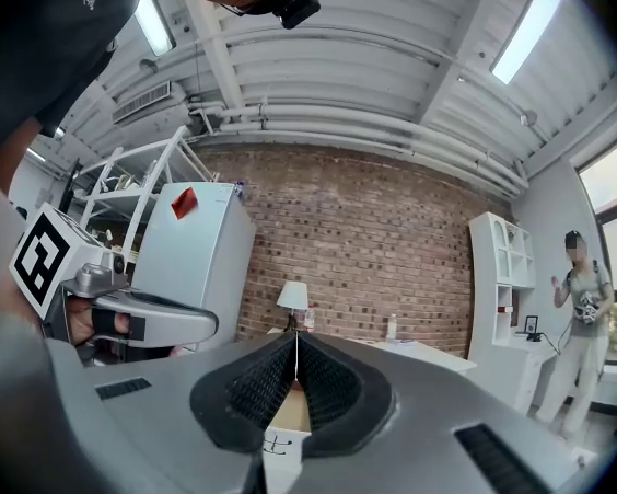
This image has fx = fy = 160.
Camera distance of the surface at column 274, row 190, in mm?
1440 mm

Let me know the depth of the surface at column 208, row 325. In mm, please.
120 mm

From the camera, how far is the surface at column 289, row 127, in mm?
1362 mm

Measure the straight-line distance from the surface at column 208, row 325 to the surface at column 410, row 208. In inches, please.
67.7 in

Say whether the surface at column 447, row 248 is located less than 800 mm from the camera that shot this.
no

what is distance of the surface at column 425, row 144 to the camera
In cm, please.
130.9 cm

